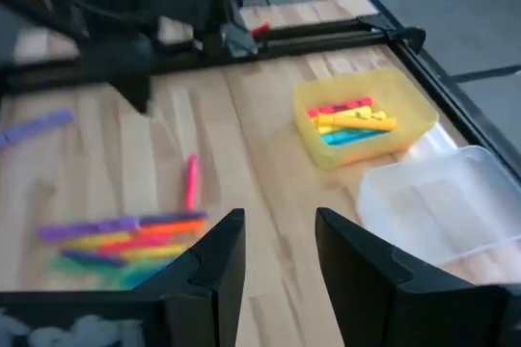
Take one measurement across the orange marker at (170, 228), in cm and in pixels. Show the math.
Actual size ≈ 8.4 cm
Edge pixels: (137, 232), (205, 224)
Size in pixels = √((205 - 137)² + (232 - 224)²) = 68 px
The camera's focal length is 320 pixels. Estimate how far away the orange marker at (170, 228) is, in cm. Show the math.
Distance from the camera = focal length · actual size / size in pixels = 320 · 8.4 / 68 = 39.5 cm
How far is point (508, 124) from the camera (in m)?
1.744
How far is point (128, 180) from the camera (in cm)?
44.2
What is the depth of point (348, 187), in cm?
45.0
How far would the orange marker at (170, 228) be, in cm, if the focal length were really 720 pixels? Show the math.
Distance from the camera = focal length · actual size / size in pixels = 720 · 8.4 / 68 = 88.9 cm
